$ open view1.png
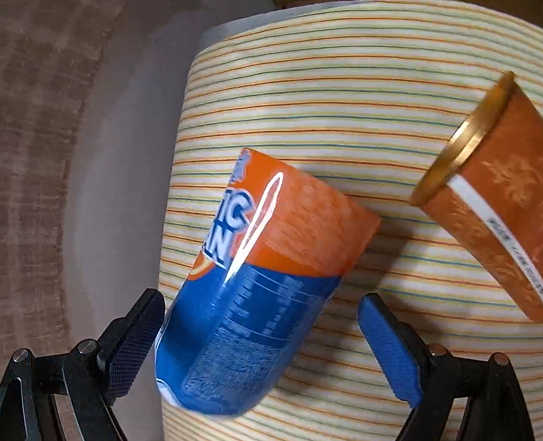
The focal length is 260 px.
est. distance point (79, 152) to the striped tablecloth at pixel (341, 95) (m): 0.183
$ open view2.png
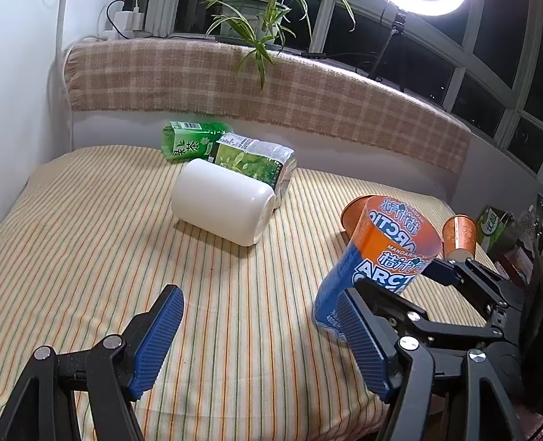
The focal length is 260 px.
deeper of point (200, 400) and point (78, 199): point (78, 199)
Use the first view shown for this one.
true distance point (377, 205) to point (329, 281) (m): 0.056
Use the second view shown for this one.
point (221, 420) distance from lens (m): 0.144
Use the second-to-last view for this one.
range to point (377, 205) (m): 0.119
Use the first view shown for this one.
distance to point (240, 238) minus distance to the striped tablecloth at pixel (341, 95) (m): -0.050
